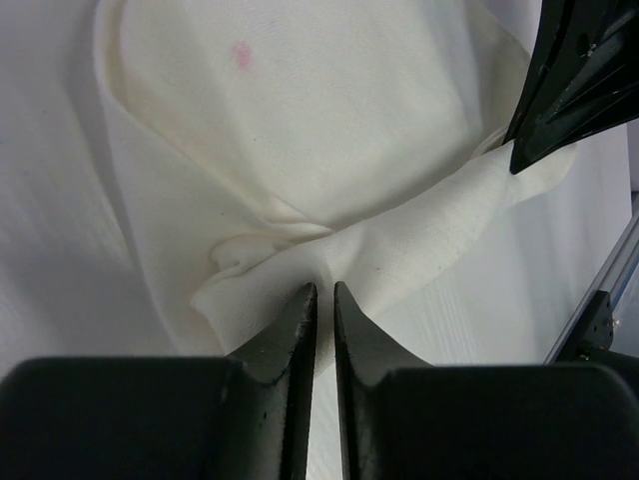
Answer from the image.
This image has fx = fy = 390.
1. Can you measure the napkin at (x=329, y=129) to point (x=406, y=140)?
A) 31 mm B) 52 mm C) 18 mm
B
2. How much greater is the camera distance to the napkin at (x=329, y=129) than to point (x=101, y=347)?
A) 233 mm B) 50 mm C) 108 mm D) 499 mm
B
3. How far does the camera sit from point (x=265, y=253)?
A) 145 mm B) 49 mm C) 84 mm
A
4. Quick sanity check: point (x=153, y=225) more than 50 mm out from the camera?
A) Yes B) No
A
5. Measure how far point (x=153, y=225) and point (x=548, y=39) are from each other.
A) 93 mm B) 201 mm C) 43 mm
B
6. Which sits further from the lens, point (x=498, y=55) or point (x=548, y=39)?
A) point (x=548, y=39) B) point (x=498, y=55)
B
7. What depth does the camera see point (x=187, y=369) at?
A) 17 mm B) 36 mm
B
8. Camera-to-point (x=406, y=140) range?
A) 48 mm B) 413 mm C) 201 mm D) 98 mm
C
